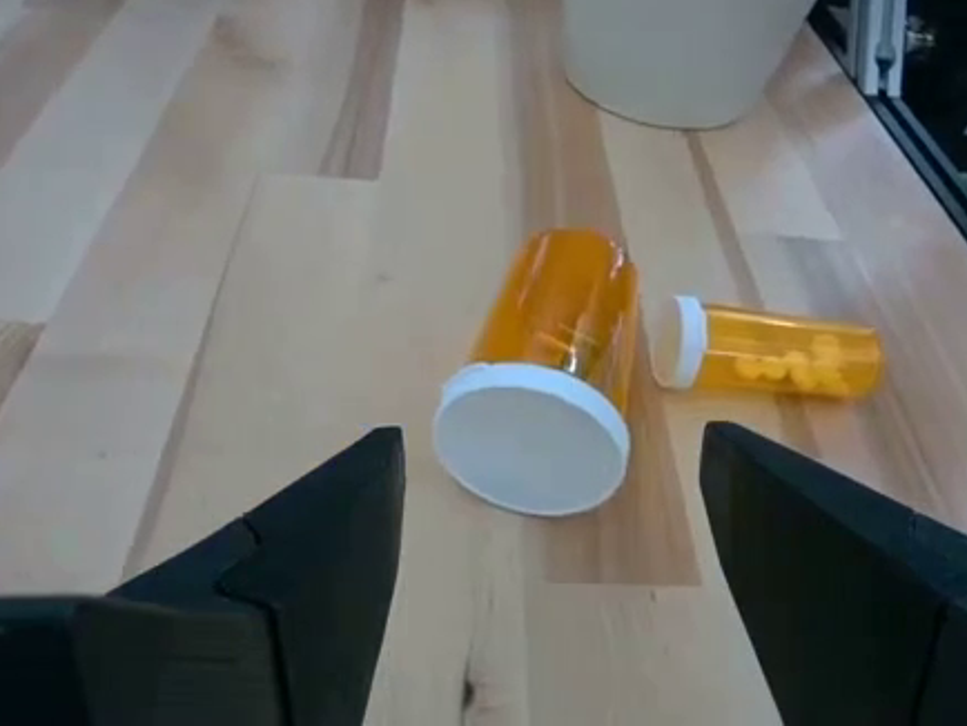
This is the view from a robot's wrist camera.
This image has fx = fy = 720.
Would it be false to say the slimmer bottle at column 772, row 348 is to the left of the larger bottle at column 544, row 348 from the camera's view?
yes
Placing cropped thumbnails of the larger bottle at column 544, row 348 and the slimmer bottle at column 772, row 348 side by side in their original left-to-right order, which would be at the left end, the slimmer bottle at column 772, row 348 or the larger bottle at column 544, row 348?
the larger bottle
